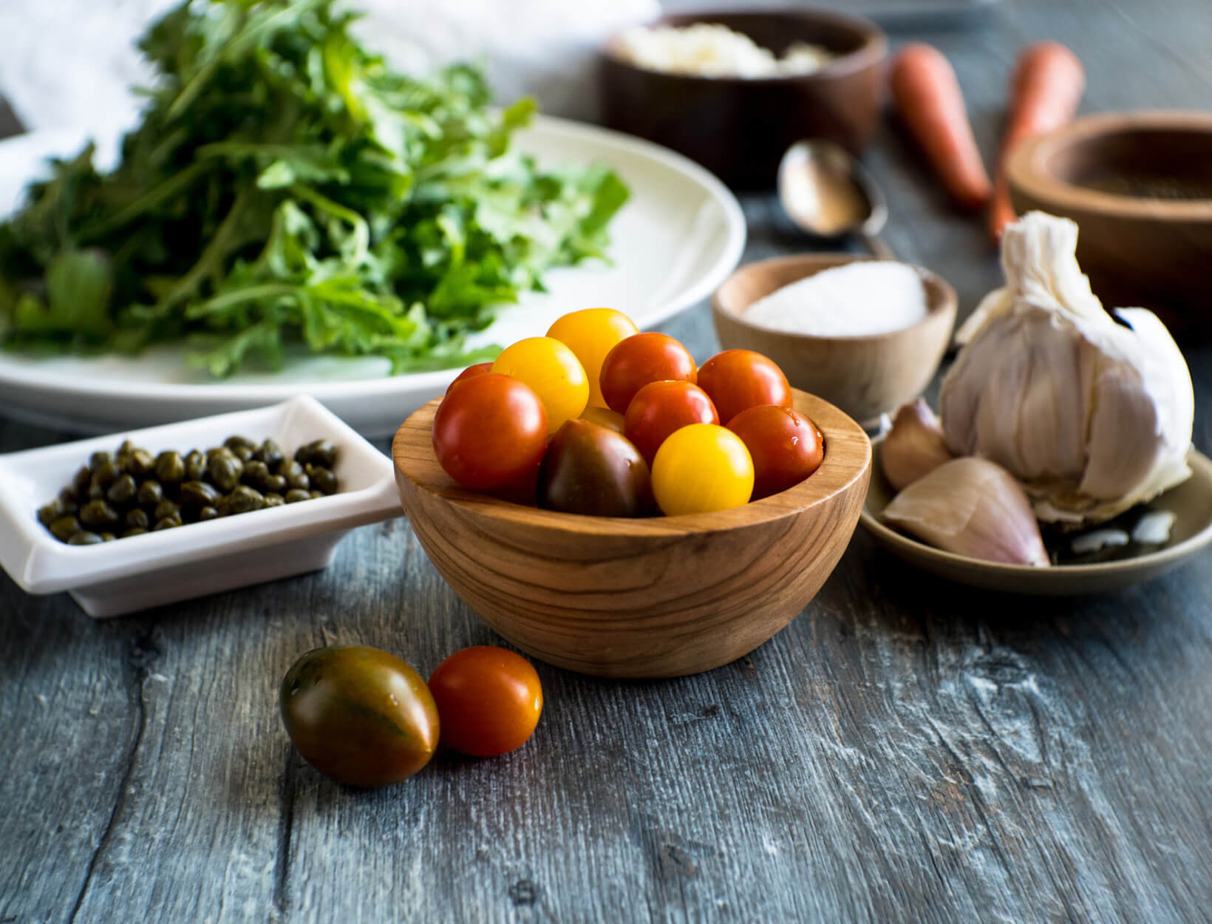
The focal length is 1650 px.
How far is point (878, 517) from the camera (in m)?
0.454
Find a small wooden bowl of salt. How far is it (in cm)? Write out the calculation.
Position in the image: (840, 327)
Opposite edges: (712, 300), (944, 346)
Span in the image = √((944 − 712)² + (346 − 300)²) = 237 px
Actual span ≈ 7.4 cm
Distance from the camera = focal length × actual span / span in the image = 1650 × 7.4 / 237 = 51.5 cm
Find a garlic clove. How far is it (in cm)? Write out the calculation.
Position in the image: (971, 513)
Opposite edges: (899, 494), (1043, 539)
Span in the image = √((1043 − 899)² + (539 − 494)²) = 151 px
Actual span ≈ 3.9 cm
Distance from the camera = focal length × actual span / span in the image = 1650 × 3.9 / 151 = 42.6 cm
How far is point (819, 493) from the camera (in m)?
0.374
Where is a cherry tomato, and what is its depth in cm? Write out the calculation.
Position in the image: (359, 715)
Opposite edges: (285, 677), (433, 753)
Span in the image = √((433 − 285)² + (753 − 677)²) = 166 px
Actual span ≈ 3.7 cm
Distance from the camera = focal length × actual span / span in the image = 1650 × 3.7 / 166 = 36.8 cm
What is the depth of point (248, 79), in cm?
62.3
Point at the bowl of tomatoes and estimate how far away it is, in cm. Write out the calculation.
Position in the image: (629, 499)
Opposite edges: (397, 477), (858, 517)
Span in the image = √((858 − 397)² + (517 − 477)²) = 463 px
Actual span ≈ 10.6 cm
Distance from the camera = focal length × actual span / span in the image = 1650 × 10.6 / 463 = 37.8 cm
